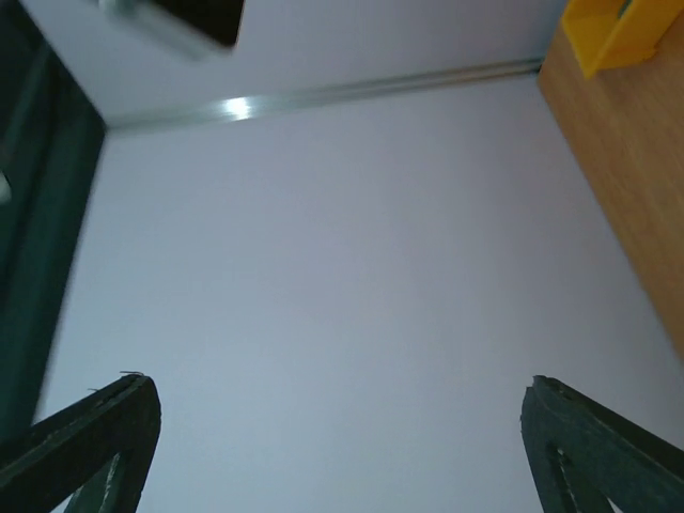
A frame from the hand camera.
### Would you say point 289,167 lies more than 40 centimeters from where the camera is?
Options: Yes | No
Yes

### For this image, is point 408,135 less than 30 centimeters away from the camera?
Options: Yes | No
No

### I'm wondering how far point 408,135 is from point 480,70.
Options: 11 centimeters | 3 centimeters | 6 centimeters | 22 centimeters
22 centimeters

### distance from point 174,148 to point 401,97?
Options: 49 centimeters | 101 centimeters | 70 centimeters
49 centimeters

